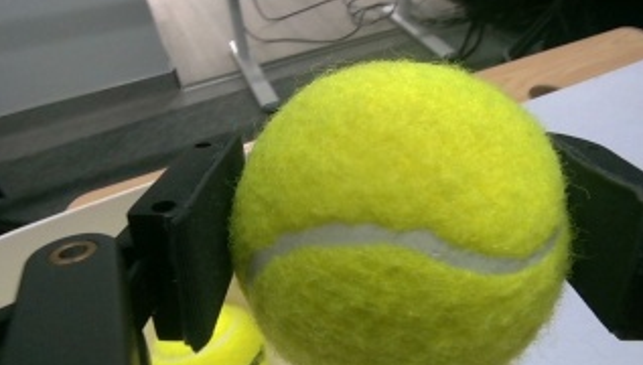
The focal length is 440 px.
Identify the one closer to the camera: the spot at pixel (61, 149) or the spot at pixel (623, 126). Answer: That would be the spot at pixel (623, 126).
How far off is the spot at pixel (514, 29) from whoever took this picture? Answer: The spot at pixel (514, 29) sits about 1830 millimeters away.
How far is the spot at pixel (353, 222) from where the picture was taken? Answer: Maybe 66 millimeters.
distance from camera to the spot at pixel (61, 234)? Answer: Somewhere near 200 millimeters.
